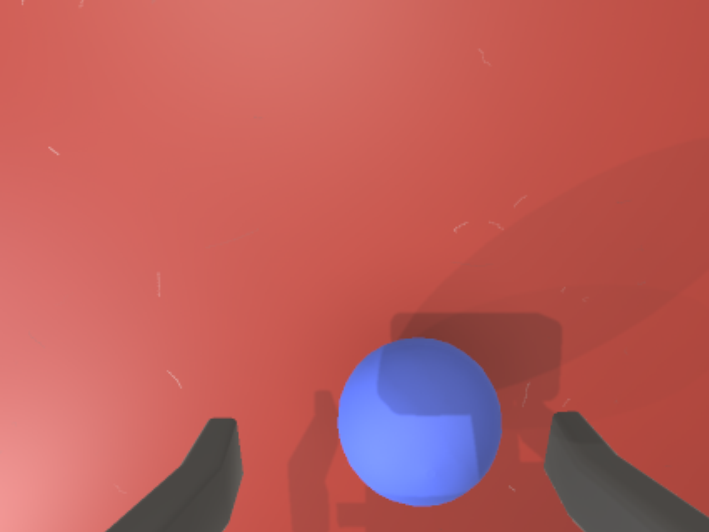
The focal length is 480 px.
Checking: how far is the point at column 107, row 119 from my camera right now?
1) 45 mm
2) 194 mm
3) 22 mm
4) 94 mm
2
Is the camera closer to the point at column 502, row 444 than to the ball at pixel column 419, row 422?
1) Yes
2) No
2
which is nearer, the point at column 307, row 144 or the point at column 184, row 441
1) the point at column 184, row 441
2) the point at column 307, row 144
2
I want to know how far the point at column 362, row 349 is from the camera.
1) 223 mm
2) 447 mm
1
Estimate, in the real 3D scene, the distance from the ball at pixel column 419, row 422 to the point at column 307, row 144.
1) 53 mm
2) 116 mm
3) 24 mm
4) 11 mm
2
